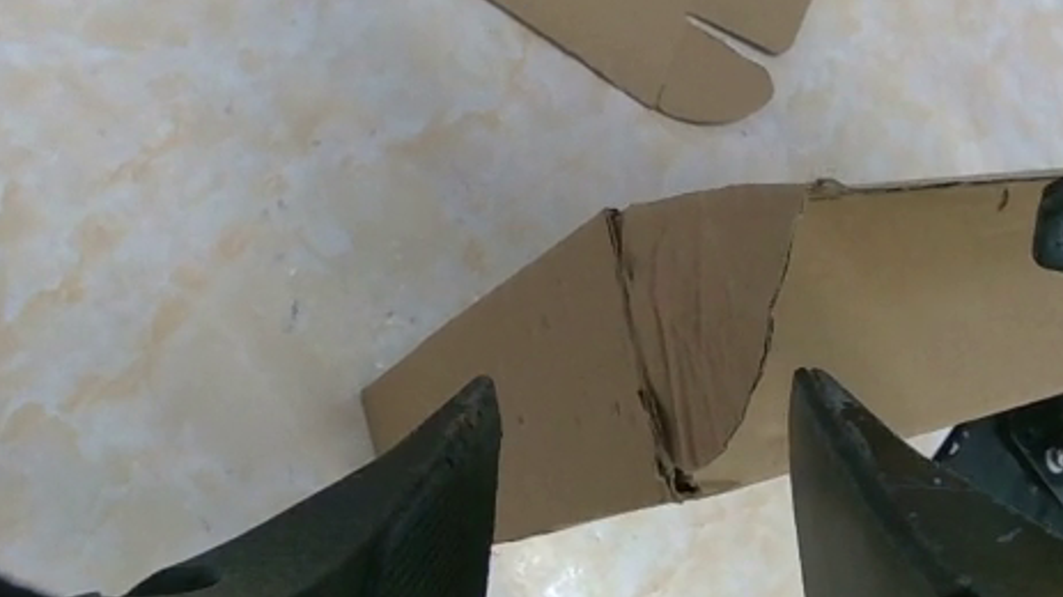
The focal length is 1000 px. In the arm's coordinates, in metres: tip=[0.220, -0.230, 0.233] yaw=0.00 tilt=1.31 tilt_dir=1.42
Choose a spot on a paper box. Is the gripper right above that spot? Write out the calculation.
Paper box: pixel (643, 340)
Going straight down, the gripper lands at: (324, 550)
Error right in the image ≈ 0.022 m
Error up in the image ≈ 0.025 m
Image right, in the arm's axes = (cos(yaw), sin(yaw)) = (cos(0.00), sin(0.00)) = (1.000, 0.000)
Image up, in the arm's axes = (-sin(yaw), cos(yaw)) = (0.000, 1.000)
Move = error right · image right + error up · image up = 0.022 · (1.000, 0.000) + 0.025 · (0.000, 1.000) = (0.022, 0.025) m
Goal = tip + move = (0.220, -0.230) + (0.022, 0.025) = (0.242, -0.205) m
Length of the move = √(0.022² + 0.025²) = 0.033 m
Lined up (within 0.02 m)? 0.033 ≥ 0.02, so no
